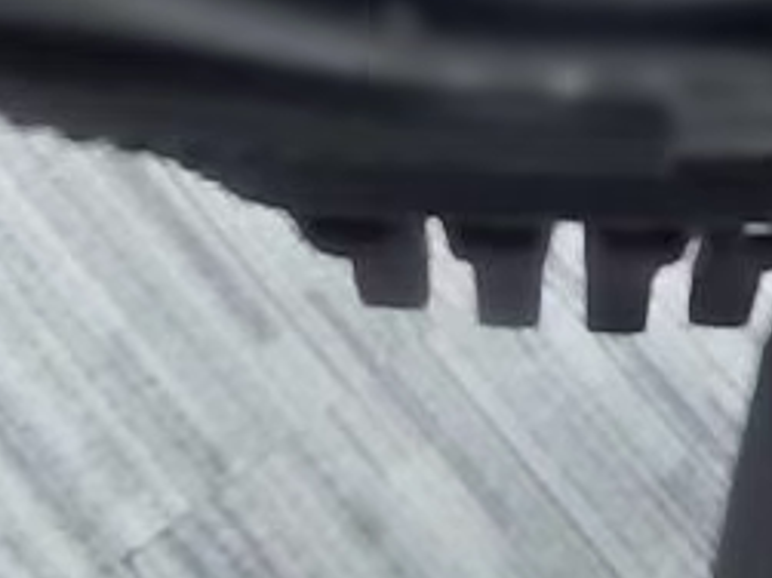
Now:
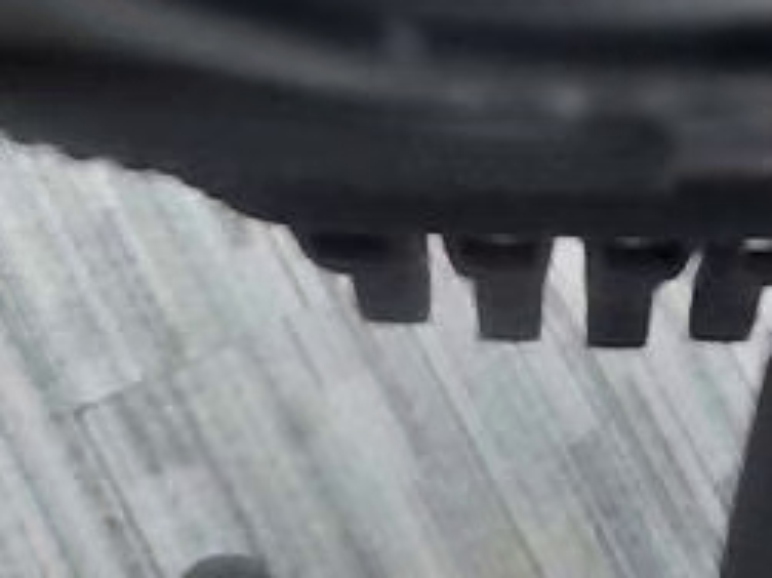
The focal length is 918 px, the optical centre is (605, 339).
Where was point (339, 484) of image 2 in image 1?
[425, 576]
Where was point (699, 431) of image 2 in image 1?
out of view
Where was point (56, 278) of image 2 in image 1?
[75, 417]
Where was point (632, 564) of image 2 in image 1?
out of view
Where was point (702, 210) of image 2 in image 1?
on the gripper
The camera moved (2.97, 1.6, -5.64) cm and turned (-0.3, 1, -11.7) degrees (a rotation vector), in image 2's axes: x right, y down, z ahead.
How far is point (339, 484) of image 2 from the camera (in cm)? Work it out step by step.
In image 1: (425, 576)
Lens distortion: small
Corrected for the turn = (425, 576) rotated by (0.3, -1, 11.7) degrees = (365, 529)
Disparity in y = 529 - 484 = 45 px
Pixels from centre = 529 - 339 = 190 px
Depth = (focal length × move down - pixels from centre × move ahead) / disparity = (918 × 1.6 - 190 × (-5.64)) / 45 = (1468.8 - (-1071.6)) / 45 = 2540.4 / 45 = 56.5 cm
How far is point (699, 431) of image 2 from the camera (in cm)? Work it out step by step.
In image 1: out of view, so can't triangulate
Estimated depth ≈ 63.9 cm
